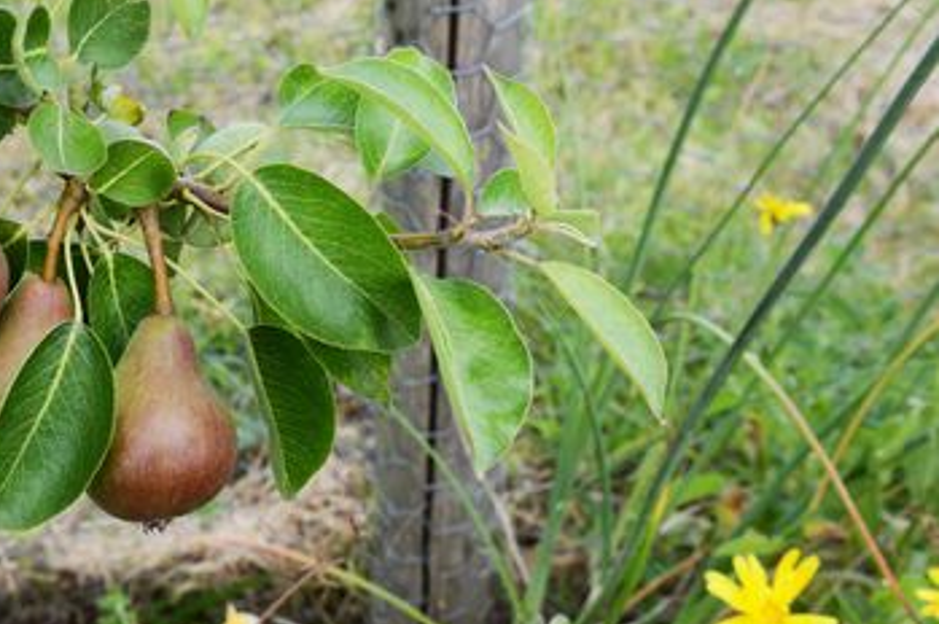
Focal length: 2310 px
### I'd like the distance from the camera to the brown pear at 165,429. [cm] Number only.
85.7

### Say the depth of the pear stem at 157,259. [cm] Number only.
88.0

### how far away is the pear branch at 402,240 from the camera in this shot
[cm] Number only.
90.8

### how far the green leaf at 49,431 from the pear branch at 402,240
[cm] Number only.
16.5

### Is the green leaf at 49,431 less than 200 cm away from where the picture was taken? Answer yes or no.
Yes

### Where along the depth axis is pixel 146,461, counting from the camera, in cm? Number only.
85.5

